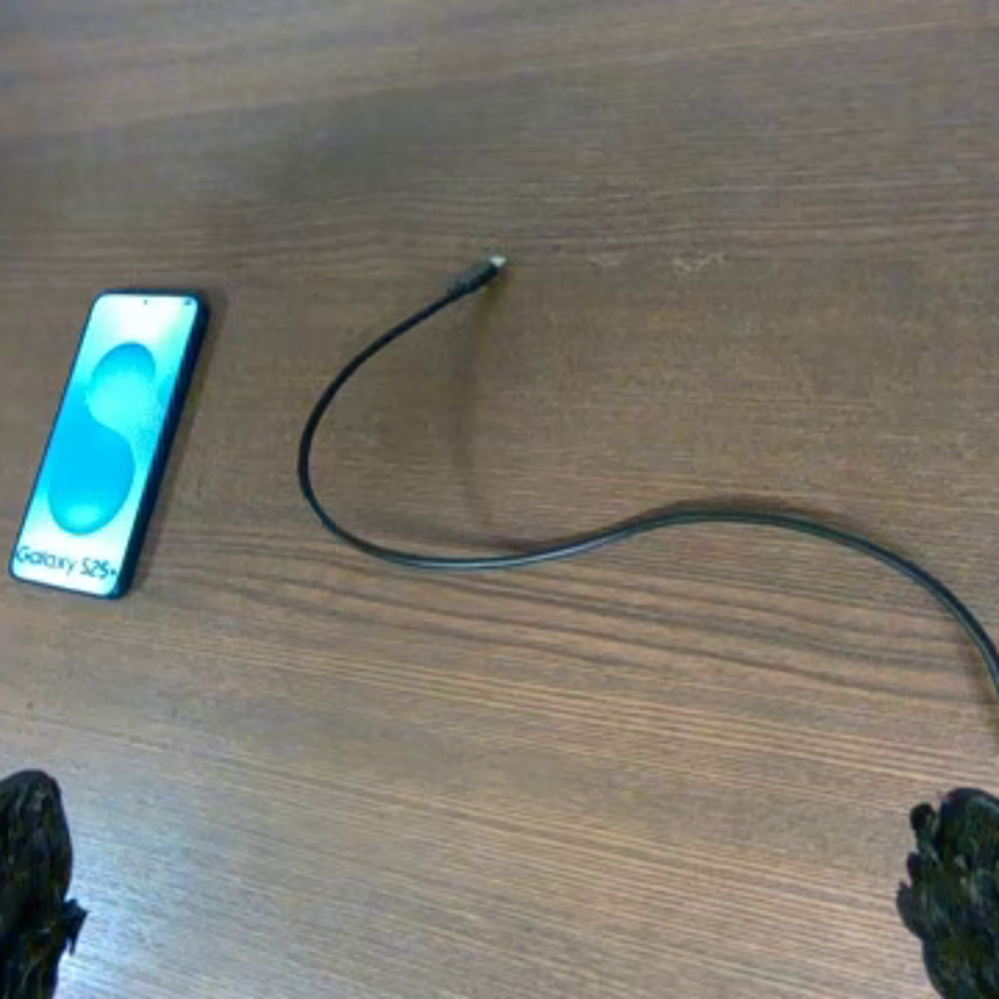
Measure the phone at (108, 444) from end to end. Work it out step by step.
Actual size: about 15.9 cm
Endpoints: (64, 590), (155, 292)
Size in pixels = sqrt((155 - 64)^2 + (590 - 292)^2) = 312 px
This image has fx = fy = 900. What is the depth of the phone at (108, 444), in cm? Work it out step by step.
Depth = focal length * actual size / size in pixels = 900 * 15.9 / 312 = 45.9 cm
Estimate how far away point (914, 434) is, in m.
0.335
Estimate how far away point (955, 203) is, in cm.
35.4
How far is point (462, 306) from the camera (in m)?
0.417
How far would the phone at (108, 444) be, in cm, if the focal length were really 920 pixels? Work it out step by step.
Depth = focal length * actual size / size in pixels = 920 * 15.9 / 312 = 46.9 cm
